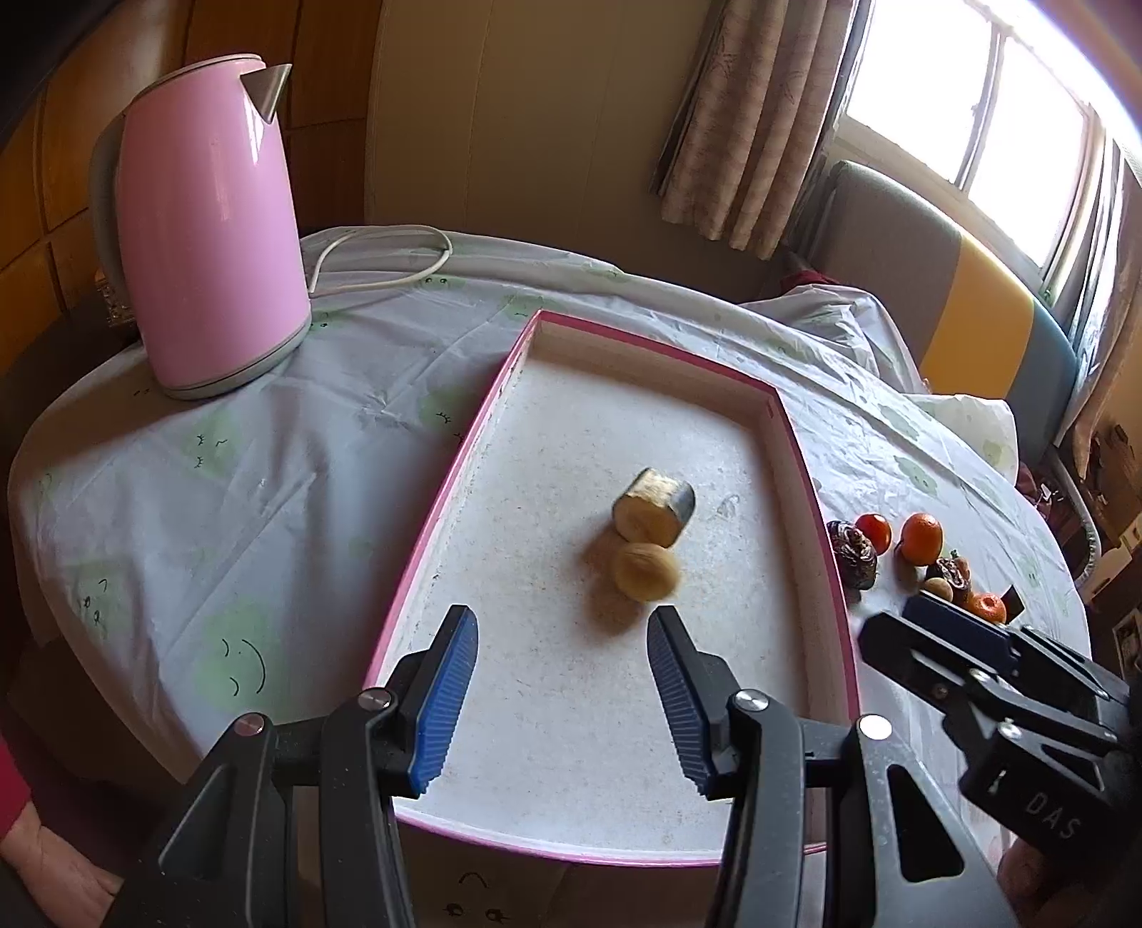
(1) If you numbered the dark fruit seen at (853, 553) and the round tan fruit seen at (645, 569) from right to left, which would get number 1: the dark fruit seen at (853, 553) or the round tan fruit seen at (645, 569)?
Solution: the dark fruit
(2) Suppose the image is rotated so its left edge becomes the top edge. Would the stubby cut chunk be below or above the dark fruit seen at (853, 553)?
Solution: above
(3) Suppose a half-photo thumbnail must exclude the part of the cloth seen at (214, 500). Which half, right or left, should it show?
Solution: right
